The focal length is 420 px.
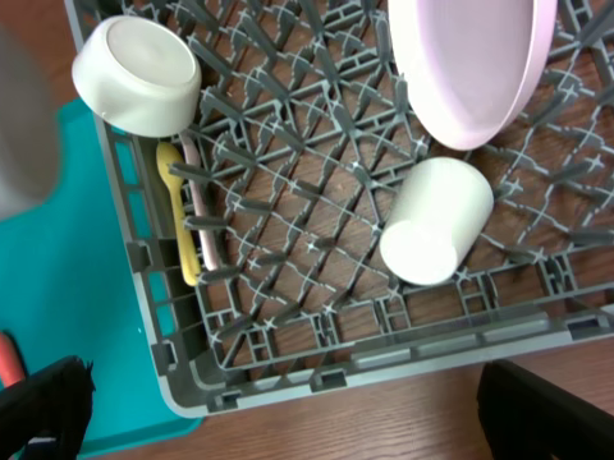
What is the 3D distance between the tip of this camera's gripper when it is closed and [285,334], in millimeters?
345

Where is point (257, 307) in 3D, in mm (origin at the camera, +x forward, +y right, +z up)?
(430, -52, -80)

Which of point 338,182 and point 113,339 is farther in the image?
point 113,339

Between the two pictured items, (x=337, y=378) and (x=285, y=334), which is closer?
(x=337, y=378)

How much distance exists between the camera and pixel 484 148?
0.381 m

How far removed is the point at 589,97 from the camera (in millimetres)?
366

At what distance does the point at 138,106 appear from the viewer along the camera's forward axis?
0.356m

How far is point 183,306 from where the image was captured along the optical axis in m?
0.417

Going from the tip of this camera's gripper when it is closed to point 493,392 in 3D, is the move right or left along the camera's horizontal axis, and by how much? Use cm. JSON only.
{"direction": "right", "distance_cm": 4.6}

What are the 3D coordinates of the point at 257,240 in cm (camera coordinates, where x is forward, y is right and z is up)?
(43.7, -5.2, -1.1)

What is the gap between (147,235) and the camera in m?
0.410

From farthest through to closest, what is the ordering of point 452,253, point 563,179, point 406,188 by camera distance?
1. point 563,179
2. point 406,188
3. point 452,253

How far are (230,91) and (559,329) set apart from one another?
1.223ft

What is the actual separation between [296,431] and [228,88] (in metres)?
0.375

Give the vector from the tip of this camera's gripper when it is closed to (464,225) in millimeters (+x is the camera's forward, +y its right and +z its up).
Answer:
(209, 118, 38)

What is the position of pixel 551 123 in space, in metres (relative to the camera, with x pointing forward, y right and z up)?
(0.371, 0.213, 0.093)

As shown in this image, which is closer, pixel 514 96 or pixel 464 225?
pixel 514 96

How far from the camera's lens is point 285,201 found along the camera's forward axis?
431 millimetres

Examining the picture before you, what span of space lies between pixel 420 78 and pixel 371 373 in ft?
0.786

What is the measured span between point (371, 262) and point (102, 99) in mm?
288

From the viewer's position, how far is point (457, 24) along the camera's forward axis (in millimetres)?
313

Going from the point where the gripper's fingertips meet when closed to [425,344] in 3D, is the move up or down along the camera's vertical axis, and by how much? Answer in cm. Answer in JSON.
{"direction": "down", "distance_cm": 6.1}

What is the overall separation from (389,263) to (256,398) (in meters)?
0.154

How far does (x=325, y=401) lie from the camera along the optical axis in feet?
1.411

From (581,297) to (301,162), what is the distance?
0.280 meters

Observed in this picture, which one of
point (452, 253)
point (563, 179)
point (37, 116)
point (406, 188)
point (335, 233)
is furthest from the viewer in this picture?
point (335, 233)

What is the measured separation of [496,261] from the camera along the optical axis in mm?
385
